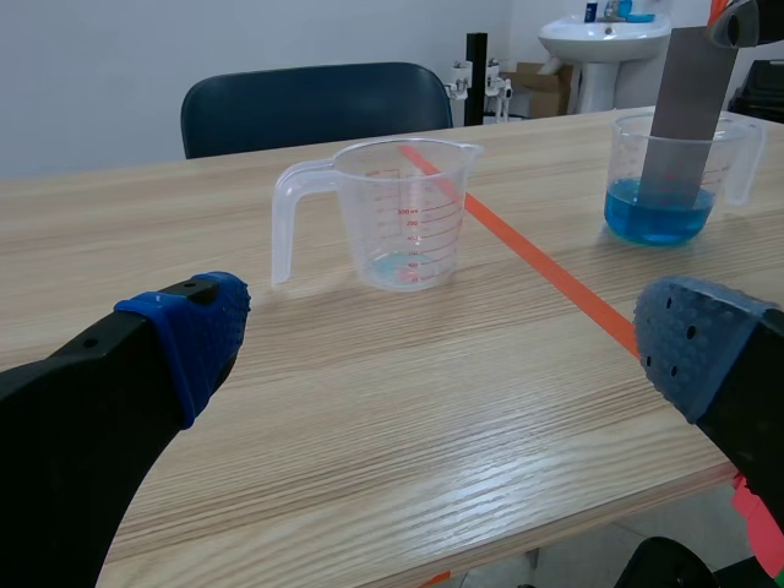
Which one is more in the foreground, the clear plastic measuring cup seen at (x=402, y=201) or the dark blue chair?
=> the clear plastic measuring cup
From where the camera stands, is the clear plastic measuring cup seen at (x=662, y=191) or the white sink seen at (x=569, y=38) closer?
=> the clear plastic measuring cup
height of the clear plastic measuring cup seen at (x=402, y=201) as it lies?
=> 87 mm
